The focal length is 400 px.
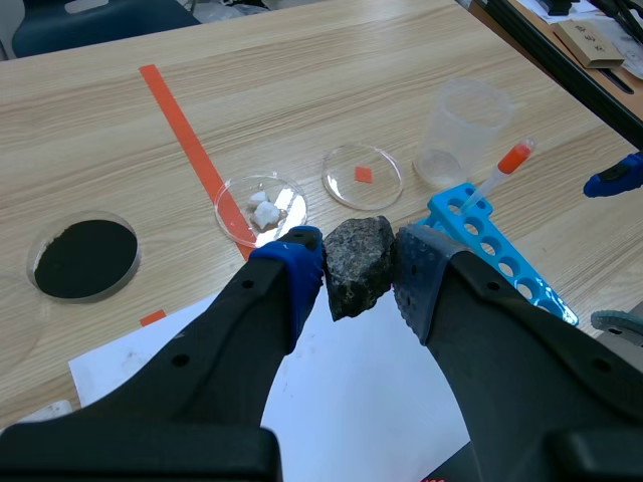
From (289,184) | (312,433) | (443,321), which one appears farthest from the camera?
(289,184)

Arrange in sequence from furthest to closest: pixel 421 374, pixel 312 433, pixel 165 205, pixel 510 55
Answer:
1. pixel 510 55
2. pixel 165 205
3. pixel 421 374
4. pixel 312 433

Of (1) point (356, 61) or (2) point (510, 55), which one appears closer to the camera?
(1) point (356, 61)

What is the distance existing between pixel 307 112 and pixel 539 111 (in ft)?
1.11

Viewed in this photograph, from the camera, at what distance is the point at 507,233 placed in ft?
1.42

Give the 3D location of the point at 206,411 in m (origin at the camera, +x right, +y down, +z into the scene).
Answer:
(-0.022, 0.030, 0.073)

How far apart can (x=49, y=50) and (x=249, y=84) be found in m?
0.85

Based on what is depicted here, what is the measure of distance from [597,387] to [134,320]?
0.33 metres

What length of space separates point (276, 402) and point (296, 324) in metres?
0.20

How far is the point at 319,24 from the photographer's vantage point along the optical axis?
59.7 centimetres

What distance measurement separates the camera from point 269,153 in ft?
1.45

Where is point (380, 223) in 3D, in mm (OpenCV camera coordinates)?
(21, -9, 151)

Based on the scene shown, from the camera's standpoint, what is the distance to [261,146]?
0.45 m

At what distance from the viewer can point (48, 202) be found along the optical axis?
0.37 metres

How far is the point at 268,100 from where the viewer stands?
0.49 meters

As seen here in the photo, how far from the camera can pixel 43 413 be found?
0.27 meters

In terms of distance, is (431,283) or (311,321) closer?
(431,283)

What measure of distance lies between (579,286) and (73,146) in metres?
0.55

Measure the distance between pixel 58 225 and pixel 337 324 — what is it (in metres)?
0.27

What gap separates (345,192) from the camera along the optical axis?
427 millimetres

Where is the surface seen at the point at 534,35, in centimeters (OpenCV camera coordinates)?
(39.0, -39.6, 72.6)

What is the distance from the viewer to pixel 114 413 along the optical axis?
0.07 meters

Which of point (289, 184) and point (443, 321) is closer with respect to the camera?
point (443, 321)
